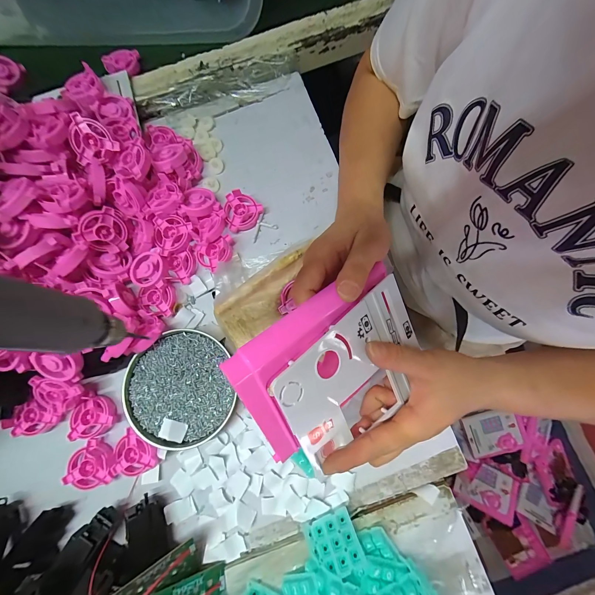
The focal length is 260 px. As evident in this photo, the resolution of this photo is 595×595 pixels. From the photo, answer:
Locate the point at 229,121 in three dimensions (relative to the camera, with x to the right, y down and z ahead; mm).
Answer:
(-107, -278, 414)

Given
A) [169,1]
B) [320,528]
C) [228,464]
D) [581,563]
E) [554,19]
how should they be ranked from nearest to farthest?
[554,19], [320,528], [228,464], [169,1], [581,563]

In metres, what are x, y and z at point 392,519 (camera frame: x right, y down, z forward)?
(0.108, 0.253, 0.299)

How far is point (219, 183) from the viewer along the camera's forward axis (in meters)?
0.386

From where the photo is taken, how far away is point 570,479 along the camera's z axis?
848mm

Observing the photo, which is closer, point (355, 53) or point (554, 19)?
point (554, 19)

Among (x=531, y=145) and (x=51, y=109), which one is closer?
(x=531, y=145)

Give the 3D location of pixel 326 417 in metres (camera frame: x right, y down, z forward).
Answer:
(0.022, 0.091, 0.199)

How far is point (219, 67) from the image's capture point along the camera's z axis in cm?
41.1

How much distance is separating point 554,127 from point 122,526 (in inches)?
21.52

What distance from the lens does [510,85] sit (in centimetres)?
16.6

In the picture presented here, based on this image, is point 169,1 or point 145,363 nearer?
point 145,363

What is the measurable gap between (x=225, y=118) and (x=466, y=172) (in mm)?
372

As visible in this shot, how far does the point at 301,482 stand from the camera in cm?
31.5

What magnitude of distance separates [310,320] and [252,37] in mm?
491

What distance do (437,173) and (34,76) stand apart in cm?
72.3

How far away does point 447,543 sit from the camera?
0.972 ft

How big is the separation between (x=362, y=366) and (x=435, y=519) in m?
0.238

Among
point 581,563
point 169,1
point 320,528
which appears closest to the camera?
point 320,528

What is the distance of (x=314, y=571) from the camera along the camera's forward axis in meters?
0.274

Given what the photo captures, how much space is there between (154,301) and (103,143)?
0.205m

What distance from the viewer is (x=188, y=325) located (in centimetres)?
35.0

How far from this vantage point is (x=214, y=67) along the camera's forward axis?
0.412 meters
